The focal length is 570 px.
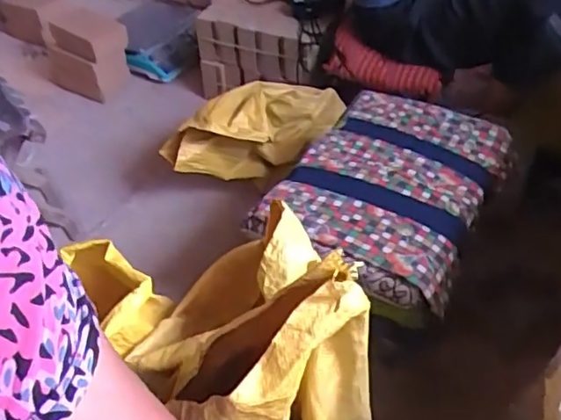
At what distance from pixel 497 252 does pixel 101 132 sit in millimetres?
1193

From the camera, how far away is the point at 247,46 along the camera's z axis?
5.115 feet

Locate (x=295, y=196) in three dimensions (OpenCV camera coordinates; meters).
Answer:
(0.023, -0.022, 0.928)

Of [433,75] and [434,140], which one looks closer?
[434,140]

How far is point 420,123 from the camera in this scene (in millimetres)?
1068

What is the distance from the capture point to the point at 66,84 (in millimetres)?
1858

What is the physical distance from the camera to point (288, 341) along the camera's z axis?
44.5 cm

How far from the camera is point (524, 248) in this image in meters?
1.152

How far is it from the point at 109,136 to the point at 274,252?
127.6 cm

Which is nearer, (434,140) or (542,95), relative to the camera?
(434,140)

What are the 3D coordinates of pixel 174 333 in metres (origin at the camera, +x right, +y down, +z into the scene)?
(-0.132, 0.154, 0.715)

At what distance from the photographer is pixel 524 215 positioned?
1.296 metres

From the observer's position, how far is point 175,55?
74.06 inches

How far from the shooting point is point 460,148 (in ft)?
3.341

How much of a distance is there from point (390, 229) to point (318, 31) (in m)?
0.780

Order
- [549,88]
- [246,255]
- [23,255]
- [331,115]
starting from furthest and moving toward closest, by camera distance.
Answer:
[331,115]
[549,88]
[246,255]
[23,255]

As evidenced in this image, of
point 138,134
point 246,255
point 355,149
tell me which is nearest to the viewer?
point 246,255

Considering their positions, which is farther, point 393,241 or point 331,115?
point 331,115

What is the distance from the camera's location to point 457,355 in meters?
1.001

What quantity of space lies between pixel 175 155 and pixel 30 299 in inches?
40.23

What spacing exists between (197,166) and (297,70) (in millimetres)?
403

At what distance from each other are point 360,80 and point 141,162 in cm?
64.9

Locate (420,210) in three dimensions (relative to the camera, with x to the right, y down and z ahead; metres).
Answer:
(0.225, 0.001, 0.918)
